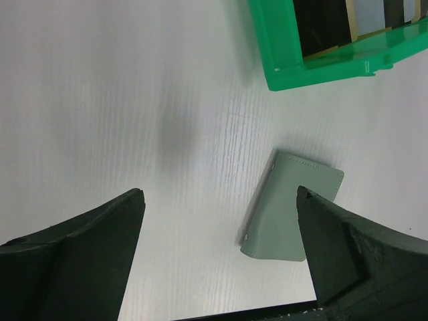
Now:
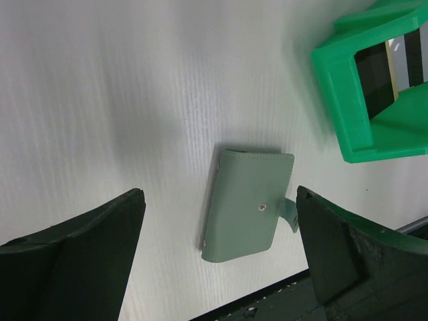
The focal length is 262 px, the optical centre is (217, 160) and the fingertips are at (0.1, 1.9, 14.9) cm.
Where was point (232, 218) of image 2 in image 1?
[277, 217]
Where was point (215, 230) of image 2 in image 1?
[259, 225]
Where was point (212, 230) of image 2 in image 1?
[256, 224]
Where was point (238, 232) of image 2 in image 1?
[279, 233]
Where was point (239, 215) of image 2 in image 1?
[284, 217]
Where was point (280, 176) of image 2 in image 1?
[328, 189]
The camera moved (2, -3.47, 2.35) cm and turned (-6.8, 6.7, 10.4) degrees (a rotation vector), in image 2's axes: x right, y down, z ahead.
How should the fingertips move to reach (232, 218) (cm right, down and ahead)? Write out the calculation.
Same point in image 1: (277, 217)
Lens distortion: small
With the camera's turn undone = (277, 217) rotated by (6.8, -6.7, -10.4) degrees = (251, 176)
Shift in y = 176 - 218 = -42 px
Pixels from centre = 176 - 160 = 16 px
Depth = (focal length * move down - pixels from centre * move ahead) / shift = (262 * (-3.47) - 16 * 2.35) / (-42) = (-909.14 - 37.6) / (-42) = -946.74 / (-42) = 22.5 cm
Right of the camera = (x - centre x) * depth / focal length = (232 - 217) * 22.5 / 262 = 1.3 cm
Down from the camera = (y - centre y) * depth / focal length = (218 - 160) * 22.5 / 262 = 5.0 cm
Offset = (right, down, depth) - fingertips = (1.3, 5.0, 22.5) - (0.1, 1.9, 14.9) = (1.2, 3.1, 7.6) cm
Between the fingers? no
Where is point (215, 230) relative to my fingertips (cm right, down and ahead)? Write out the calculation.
Same point in image 1: (259, 225)
Lens distortion: small
With the camera's turn undone = (259, 225) rotated by (6.8, -6.7, -10.4) degrees = (235, 187)
Shift in y = 187 - 230 = -43 px
Pixels from centre = 187 - 160 = 27 px
Depth = (focal length * move down - pixels from centre * move ahead) / shift = (262 * (-3.47) - 27 * 2.35) / (-43) = (-909.14 - 63.45) / (-43) = -972.59 / (-43) = 22.6 cm
Right of the camera = (x - centre x) * depth / focal length = (215 - 217) * 22.6 / 262 = -0.2 cm
Down from the camera = (y - centre y) * depth / focal length = (230 - 160) * 22.6 / 262 = 6.0 cm
Offset = (right, down, depth) - fingertips = (-0.2, 6.0, 22.6) - (0.1, 1.9, 14.9) = (-0.3, 4.1, 7.7) cm
Between the fingers? no
